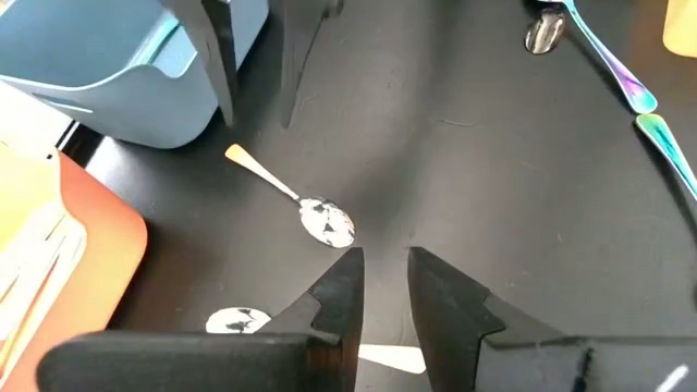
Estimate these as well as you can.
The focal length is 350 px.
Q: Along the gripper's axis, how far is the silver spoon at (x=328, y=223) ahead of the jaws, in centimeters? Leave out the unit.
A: 19.6
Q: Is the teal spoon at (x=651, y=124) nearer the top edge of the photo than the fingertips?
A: yes
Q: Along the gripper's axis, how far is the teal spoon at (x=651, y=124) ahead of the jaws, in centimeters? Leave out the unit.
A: 21.2
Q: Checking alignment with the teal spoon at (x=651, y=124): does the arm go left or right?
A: right
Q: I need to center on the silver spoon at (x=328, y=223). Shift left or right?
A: left
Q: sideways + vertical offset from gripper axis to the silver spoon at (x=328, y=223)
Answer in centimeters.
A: 3.2 left and 7.4 down
